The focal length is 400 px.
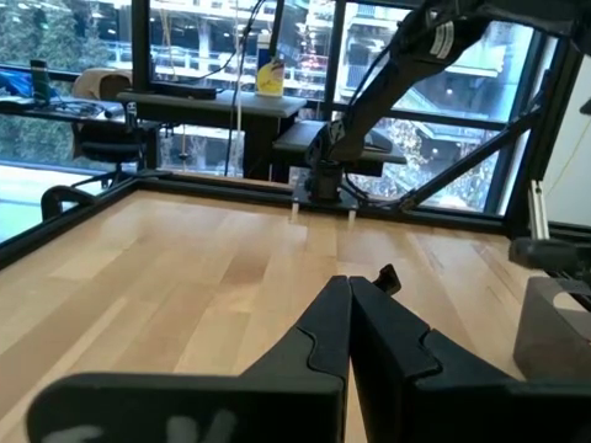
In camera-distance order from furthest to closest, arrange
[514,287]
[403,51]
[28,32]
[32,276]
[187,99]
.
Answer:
[28,32] > [187,99] > [514,287] > [403,51] > [32,276]

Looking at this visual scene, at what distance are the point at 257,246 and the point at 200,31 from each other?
301.5cm

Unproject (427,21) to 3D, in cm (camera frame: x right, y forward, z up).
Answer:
(15.4, 46.1, 23.2)

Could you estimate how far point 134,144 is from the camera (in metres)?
2.310

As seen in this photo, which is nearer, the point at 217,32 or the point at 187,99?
the point at 187,99

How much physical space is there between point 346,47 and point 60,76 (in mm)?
2002

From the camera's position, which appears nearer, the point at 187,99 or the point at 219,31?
the point at 187,99

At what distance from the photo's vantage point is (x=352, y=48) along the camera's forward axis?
112.87 inches

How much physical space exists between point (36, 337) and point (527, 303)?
1.481ft

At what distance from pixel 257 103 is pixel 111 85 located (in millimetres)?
1760

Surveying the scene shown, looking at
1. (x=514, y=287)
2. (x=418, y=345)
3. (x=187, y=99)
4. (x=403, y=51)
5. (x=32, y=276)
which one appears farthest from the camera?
(x=187, y=99)

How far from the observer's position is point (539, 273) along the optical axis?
0.596 meters

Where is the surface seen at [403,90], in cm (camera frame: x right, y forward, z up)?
(15.1, 55.7, 18.3)

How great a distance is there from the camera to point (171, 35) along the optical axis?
3132 mm

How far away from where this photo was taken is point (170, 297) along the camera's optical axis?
1.433ft

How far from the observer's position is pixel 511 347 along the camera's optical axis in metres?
0.412

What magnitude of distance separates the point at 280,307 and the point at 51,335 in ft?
0.720

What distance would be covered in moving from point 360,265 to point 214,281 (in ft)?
0.676

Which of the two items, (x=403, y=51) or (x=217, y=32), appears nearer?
(x=403, y=51)

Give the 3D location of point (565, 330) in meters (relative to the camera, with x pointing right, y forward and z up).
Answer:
(0.215, 0.310, -0.087)

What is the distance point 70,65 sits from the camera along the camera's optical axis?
3.223 m

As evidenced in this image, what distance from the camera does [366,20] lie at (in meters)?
2.785

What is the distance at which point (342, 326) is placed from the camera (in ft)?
0.244
